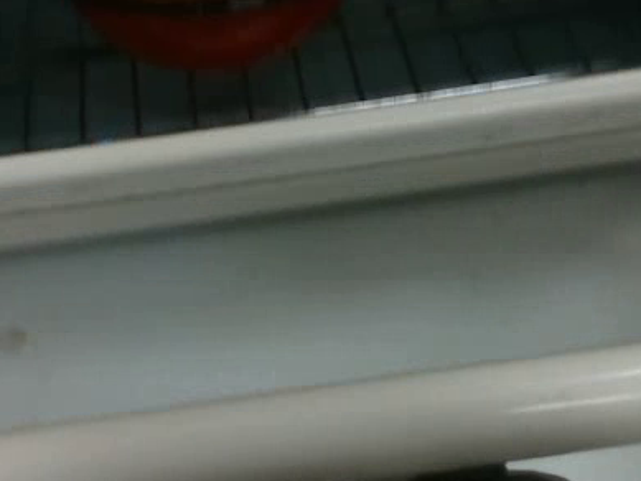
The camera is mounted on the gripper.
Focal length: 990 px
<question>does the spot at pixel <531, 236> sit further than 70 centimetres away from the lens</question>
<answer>no</answer>
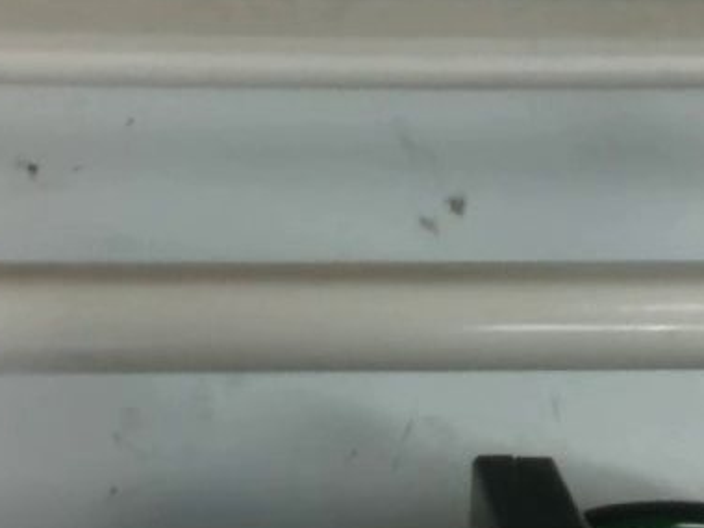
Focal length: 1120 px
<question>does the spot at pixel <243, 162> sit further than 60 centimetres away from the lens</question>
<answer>no</answer>
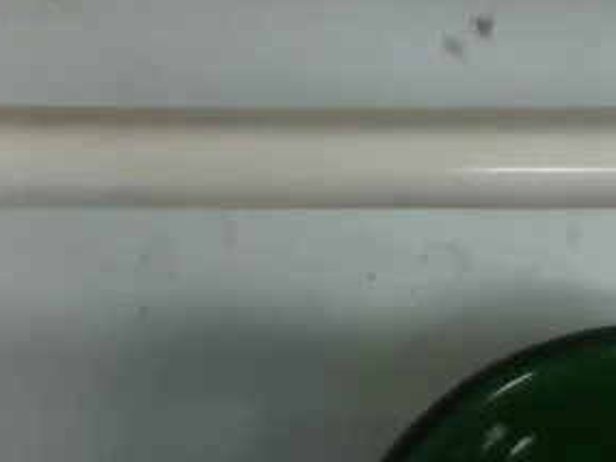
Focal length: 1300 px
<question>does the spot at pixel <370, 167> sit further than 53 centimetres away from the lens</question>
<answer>no</answer>
